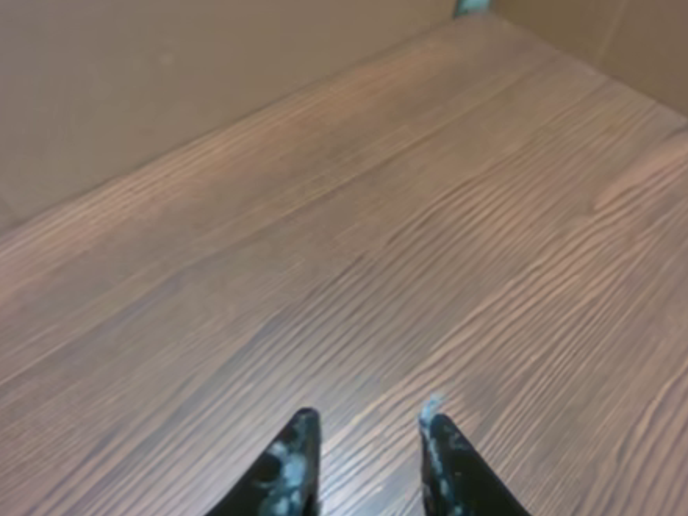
Between pixel (263, 282) and pixel (421, 172), the lens is nearest to pixel (263, 282).
The straight-line distance between pixel (158, 235) and pixel (291, 454) is 0.49 m.
Looking at pixel (291, 454) and pixel (213, 257), what sits nearer the lens is pixel (291, 454).
The actual distance between pixel (421, 172) and pixel (682, 368) is close to 0.33 m.
Comparing pixel (60, 14) and pixel (158, 235), the more distant object is pixel (158, 235).
